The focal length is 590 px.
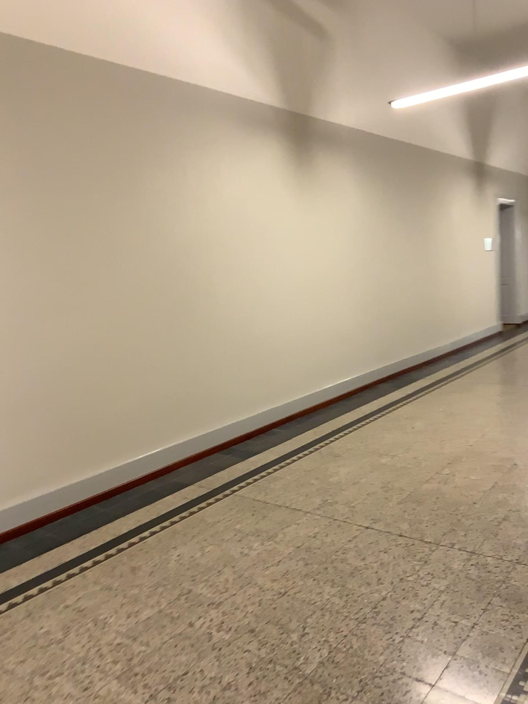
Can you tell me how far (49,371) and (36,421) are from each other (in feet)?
1.06

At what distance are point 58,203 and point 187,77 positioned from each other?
1.67m

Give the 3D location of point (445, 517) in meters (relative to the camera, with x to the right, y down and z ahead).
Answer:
(1.03, 0.95, 3.36)

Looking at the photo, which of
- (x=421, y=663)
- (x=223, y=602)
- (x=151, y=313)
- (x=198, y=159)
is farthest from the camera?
(x=198, y=159)

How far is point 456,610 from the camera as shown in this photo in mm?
2471

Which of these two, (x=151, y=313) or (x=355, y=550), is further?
(x=151, y=313)

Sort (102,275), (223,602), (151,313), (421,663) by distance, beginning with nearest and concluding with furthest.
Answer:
1. (421,663)
2. (223,602)
3. (102,275)
4. (151,313)

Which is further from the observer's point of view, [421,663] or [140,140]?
[140,140]

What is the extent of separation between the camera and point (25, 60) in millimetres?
3596

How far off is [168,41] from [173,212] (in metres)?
1.29

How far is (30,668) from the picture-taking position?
2324 mm

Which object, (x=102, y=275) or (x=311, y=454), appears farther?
(x=311, y=454)

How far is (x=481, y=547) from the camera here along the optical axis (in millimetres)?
2977

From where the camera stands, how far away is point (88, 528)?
3.58m

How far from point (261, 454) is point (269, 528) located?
1365 millimetres

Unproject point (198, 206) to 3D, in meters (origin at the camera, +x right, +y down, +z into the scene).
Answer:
(-0.55, -1.18, 4.82)

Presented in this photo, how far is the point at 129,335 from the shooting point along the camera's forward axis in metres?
4.28

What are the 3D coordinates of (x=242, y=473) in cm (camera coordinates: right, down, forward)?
(-17, 91, 436)

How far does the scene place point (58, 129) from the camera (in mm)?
3783

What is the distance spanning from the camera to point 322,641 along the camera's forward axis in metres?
2.34

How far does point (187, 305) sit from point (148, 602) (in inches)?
99.6

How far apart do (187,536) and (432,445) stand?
2193mm

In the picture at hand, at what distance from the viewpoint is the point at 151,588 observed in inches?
112
